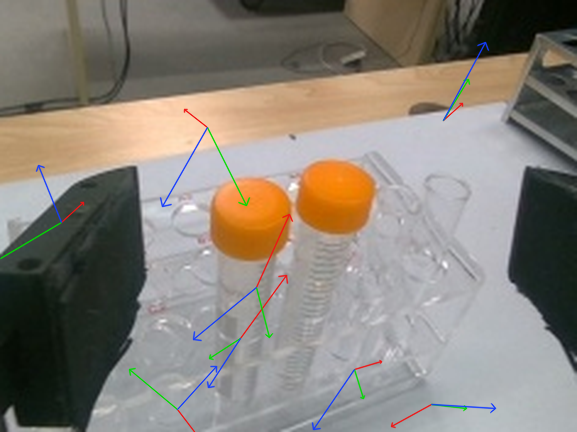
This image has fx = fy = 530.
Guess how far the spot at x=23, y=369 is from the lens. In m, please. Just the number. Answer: 0.068
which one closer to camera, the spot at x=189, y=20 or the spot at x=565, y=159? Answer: spot at x=565, y=159
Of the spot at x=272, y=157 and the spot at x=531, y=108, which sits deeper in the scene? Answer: spot at x=531, y=108
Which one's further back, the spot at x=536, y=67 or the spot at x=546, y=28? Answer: spot at x=546, y=28
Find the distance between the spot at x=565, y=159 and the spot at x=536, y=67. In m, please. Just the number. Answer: 0.072
